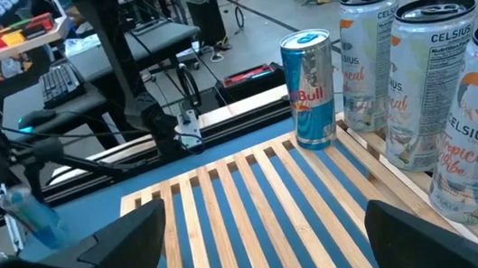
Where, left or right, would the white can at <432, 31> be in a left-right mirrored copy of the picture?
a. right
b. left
b. left

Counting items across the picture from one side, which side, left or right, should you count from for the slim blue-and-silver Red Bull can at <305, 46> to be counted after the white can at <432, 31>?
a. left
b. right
b. right

